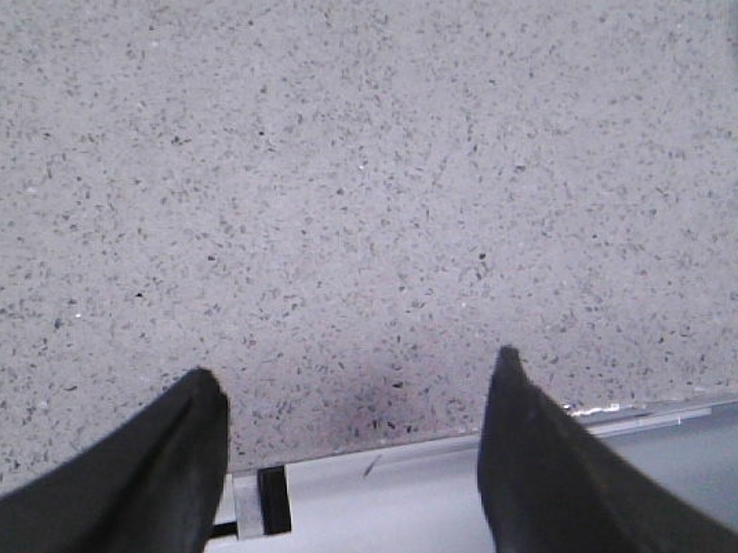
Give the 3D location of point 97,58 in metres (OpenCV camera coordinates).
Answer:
(-0.112, -0.090, 0.279)

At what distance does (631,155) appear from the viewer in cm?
27.3

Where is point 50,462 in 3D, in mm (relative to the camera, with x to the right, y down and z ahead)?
(-106, 62, 227)

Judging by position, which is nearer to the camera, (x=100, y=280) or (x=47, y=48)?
(x=100, y=280)

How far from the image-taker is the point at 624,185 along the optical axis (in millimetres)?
268

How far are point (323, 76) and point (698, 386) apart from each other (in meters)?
0.187

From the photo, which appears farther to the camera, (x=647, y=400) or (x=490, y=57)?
(x=490, y=57)

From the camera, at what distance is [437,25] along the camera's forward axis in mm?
290

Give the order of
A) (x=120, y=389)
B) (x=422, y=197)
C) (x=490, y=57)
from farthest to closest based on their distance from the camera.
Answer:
1. (x=490, y=57)
2. (x=422, y=197)
3. (x=120, y=389)

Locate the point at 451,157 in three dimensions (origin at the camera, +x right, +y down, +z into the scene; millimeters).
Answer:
(33, -47, 270)

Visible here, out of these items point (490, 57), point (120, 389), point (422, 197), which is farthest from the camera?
point (490, 57)

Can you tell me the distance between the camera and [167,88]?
0.276 m

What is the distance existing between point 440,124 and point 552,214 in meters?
0.058

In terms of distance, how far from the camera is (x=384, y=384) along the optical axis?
239mm

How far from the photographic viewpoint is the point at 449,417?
0.236 meters

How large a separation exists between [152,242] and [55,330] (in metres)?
0.045

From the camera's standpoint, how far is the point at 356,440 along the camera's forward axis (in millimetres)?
233

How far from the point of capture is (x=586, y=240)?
10.23 inches

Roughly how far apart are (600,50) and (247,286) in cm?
17.9

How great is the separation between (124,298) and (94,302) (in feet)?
0.035

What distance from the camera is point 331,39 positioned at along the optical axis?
0.286 meters

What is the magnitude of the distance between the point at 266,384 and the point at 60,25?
0.176 metres

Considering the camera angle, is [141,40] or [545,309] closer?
[545,309]
